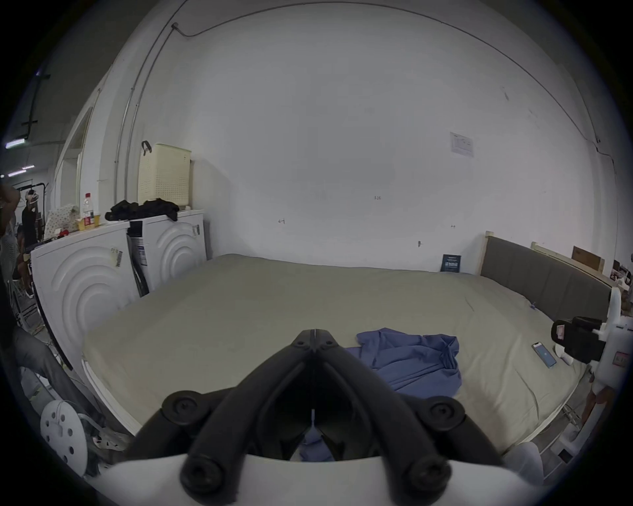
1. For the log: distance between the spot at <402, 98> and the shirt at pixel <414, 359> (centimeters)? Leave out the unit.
153.5
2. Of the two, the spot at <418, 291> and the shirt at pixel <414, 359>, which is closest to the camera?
shirt at pixel <414, 359>
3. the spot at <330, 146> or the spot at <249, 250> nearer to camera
spot at <330, 146>
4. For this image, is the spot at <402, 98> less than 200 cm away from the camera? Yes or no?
Yes.
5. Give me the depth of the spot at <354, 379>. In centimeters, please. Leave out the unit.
6.4
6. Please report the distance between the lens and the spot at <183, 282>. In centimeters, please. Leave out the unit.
78.9
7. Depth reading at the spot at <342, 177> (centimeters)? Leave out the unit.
115.4
